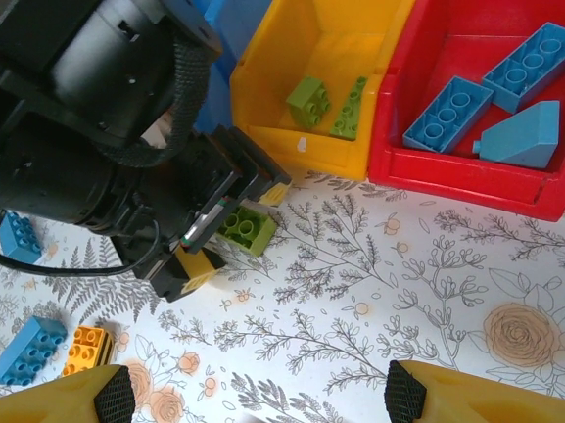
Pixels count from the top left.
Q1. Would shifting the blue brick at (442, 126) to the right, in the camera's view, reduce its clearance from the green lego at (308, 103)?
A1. no

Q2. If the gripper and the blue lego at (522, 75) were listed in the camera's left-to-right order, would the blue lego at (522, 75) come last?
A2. yes

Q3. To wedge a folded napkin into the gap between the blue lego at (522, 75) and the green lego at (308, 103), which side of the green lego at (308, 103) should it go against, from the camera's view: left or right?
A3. right

